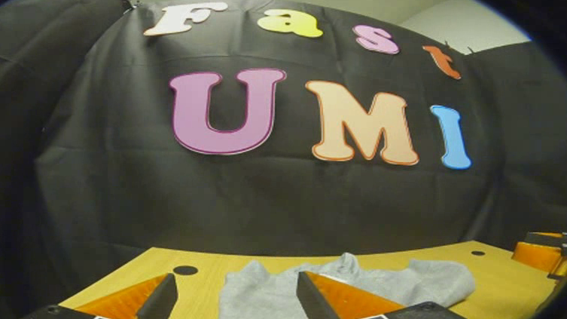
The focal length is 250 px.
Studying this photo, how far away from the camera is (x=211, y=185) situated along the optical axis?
539 millimetres

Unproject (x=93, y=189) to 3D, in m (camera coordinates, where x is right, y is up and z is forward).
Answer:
(-0.479, -0.075, 0.470)

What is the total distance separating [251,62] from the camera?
58.5 cm

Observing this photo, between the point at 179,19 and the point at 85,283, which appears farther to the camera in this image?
the point at 179,19

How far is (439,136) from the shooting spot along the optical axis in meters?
0.654

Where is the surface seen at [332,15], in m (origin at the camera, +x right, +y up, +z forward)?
(0.200, 0.581, 0.704)

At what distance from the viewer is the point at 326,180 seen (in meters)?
0.588

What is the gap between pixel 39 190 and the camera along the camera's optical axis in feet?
1.302

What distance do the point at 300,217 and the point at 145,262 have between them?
395 mm

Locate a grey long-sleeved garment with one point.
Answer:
(265, 298)

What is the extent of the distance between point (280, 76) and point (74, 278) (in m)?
0.866

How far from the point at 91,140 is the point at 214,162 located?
0.342 m

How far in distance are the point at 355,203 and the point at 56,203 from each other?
81.3 centimetres

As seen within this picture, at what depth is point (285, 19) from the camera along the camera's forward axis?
641 mm

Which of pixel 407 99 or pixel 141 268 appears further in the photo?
pixel 407 99

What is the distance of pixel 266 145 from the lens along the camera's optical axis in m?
0.563

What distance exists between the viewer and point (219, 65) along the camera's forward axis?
564 mm
